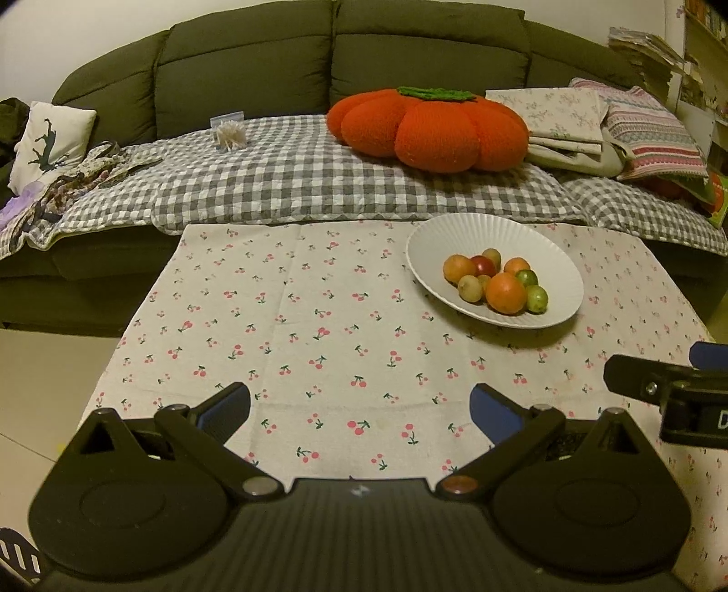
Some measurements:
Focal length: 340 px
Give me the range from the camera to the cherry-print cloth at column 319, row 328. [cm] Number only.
34.0
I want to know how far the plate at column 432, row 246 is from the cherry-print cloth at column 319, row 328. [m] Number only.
0.168
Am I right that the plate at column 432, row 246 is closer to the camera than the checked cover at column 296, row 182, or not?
yes
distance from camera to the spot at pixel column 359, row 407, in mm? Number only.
273
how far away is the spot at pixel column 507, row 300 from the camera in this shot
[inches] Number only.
12.0
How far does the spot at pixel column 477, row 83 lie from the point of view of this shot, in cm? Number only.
77.0
